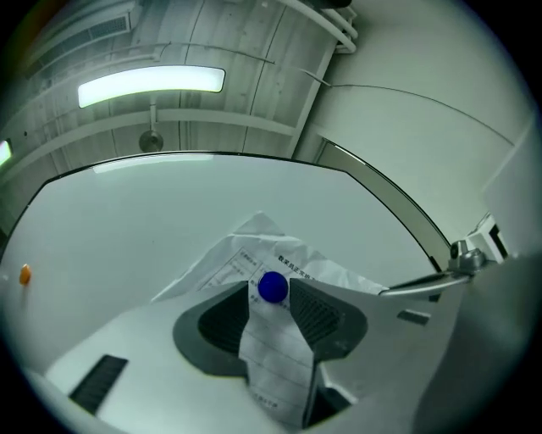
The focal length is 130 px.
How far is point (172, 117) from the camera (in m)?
0.750
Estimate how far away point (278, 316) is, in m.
0.097
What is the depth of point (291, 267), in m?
0.136
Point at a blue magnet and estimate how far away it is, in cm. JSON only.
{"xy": [273, 287], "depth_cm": 10.5}
